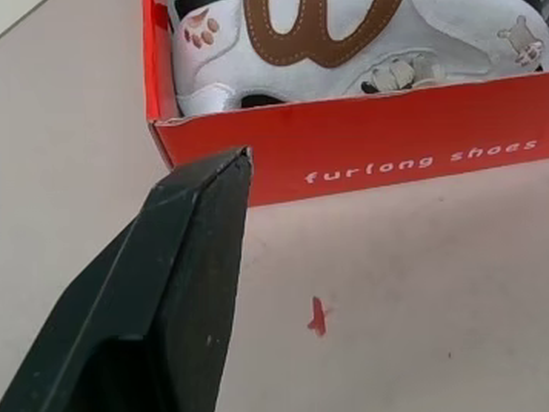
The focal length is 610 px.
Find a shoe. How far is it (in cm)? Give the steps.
Location: (331, 29)
Edge pixels: (172, 47), (538, 3)
Apparent span = √((538 - 172)² + (47 - 3)²) = 369 px
Real span ≈ 14.6 cm
Depth = focal length × real span / apparent span = 610 × 14.6 / 369 = 24.1 cm
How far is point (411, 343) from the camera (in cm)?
23.9
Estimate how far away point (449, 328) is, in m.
0.243
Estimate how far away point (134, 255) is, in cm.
6.7
